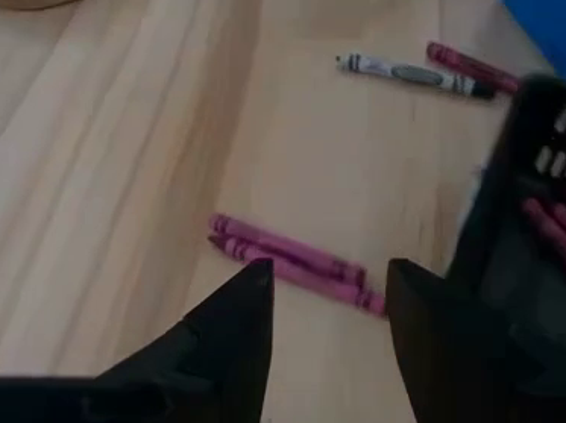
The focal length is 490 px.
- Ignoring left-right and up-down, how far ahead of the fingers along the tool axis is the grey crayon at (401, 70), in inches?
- 7.6 in
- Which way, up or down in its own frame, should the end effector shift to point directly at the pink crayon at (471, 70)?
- Up
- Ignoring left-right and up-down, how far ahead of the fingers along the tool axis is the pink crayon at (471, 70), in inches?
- 7.4 in
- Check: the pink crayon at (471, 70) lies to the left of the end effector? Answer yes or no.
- No
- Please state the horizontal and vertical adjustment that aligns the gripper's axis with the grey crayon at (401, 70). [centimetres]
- 5.3 cm right, 2.8 cm up
